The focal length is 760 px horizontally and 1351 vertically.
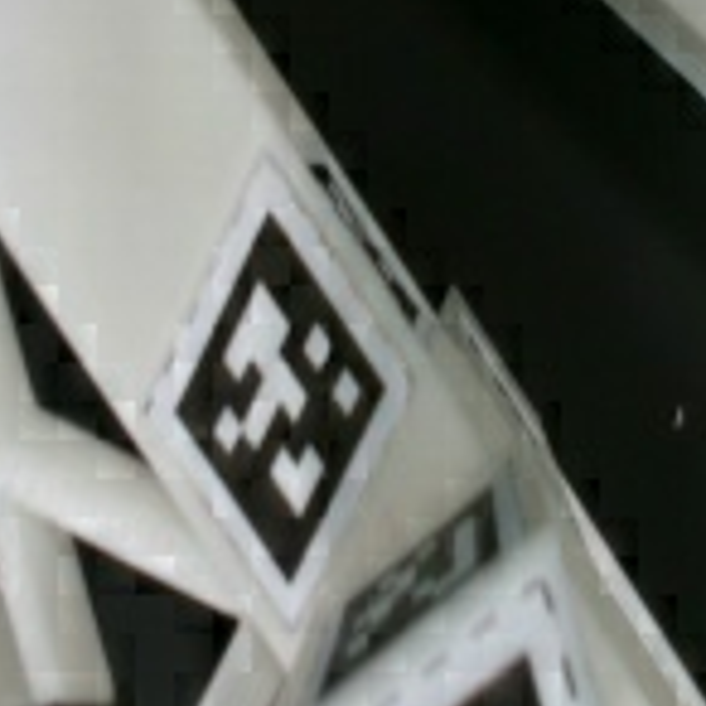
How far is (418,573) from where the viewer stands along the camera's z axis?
0.261 feet

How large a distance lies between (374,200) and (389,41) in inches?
0.89

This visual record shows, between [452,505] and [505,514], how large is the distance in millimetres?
18

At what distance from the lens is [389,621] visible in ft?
0.240

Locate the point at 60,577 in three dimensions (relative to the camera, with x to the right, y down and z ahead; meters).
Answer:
(-0.041, 0.018, 0.112)

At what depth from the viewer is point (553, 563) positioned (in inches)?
2.43

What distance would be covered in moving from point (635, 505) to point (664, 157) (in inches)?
1.98

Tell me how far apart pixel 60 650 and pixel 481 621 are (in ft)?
0.229

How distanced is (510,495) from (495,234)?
11.6 cm

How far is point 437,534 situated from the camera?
88mm

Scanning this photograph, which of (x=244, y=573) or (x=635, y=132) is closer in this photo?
(x=244, y=573)

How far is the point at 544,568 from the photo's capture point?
62 millimetres

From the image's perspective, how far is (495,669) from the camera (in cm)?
6.3

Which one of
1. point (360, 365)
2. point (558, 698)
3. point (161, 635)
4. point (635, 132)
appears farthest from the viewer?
point (161, 635)

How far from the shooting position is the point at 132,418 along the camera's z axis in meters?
0.098

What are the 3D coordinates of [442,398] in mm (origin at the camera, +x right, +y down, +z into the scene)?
(11, 3, 93)

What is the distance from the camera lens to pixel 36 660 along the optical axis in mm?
109

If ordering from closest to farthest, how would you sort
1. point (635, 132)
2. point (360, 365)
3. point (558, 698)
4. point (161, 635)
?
1. point (558, 698)
2. point (360, 365)
3. point (635, 132)
4. point (161, 635)

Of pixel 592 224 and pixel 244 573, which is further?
pixel 592 224

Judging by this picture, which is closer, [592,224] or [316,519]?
[316,519]

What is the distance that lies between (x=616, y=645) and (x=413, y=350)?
32mm

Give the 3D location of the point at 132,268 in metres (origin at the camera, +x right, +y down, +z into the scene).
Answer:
(-0.027, -0.006, 0.097)

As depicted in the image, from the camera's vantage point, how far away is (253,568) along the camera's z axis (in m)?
0.097
